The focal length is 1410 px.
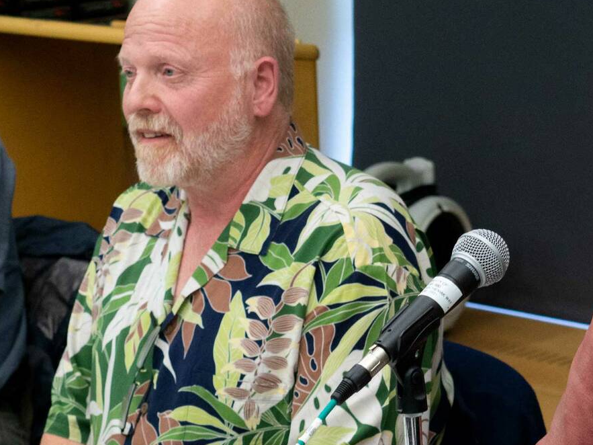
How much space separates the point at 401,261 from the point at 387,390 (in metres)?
0.18

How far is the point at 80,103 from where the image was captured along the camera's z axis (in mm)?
3279

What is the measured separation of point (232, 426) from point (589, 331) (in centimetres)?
48

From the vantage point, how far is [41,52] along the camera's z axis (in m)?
3.22

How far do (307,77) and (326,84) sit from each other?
1.74m

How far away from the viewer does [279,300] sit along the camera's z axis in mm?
1745

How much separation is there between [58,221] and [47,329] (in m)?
0.23

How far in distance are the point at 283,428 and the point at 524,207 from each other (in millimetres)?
2045

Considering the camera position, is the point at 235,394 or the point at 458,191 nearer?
the point at 235,394

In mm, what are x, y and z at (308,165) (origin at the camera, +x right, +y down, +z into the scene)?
(16, -76, 1878)

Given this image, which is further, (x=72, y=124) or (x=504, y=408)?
(x=72, y=124)

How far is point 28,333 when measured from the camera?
2454 mm

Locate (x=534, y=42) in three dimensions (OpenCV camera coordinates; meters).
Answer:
(0.60, -0.45, 3.57)

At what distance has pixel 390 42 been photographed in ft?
12.7

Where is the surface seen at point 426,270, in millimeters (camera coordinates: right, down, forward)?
(165, 61, 1786)

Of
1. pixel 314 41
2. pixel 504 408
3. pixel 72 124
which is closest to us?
pixel 504 408

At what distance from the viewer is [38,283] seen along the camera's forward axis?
8.02 feet

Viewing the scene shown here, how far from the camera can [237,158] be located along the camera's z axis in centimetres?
188

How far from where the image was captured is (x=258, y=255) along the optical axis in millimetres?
1799

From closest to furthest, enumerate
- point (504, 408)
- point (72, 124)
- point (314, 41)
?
point (504, 408) < point (72, 124) < point (314, 41)

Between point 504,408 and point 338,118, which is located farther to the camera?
point 338,118

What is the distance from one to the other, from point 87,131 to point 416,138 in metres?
0.99

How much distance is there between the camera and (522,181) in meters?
3.65
